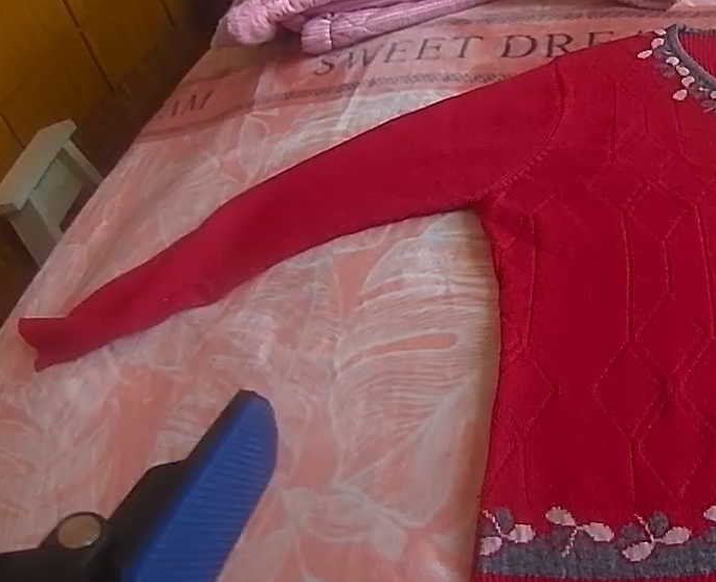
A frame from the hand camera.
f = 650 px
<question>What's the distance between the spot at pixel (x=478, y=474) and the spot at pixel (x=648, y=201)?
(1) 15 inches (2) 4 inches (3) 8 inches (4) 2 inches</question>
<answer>3</answer>
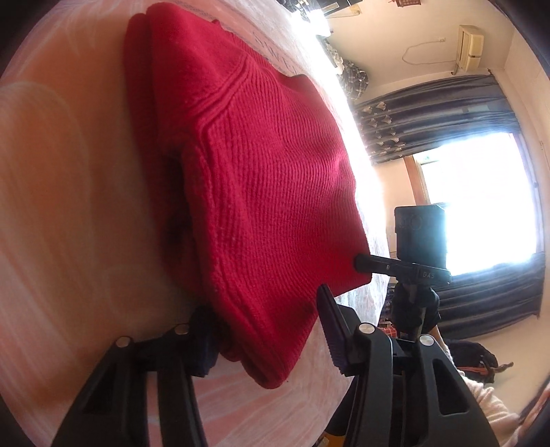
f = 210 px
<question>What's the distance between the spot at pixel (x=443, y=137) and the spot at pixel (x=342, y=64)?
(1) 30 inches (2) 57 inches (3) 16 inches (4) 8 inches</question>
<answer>2</answer>
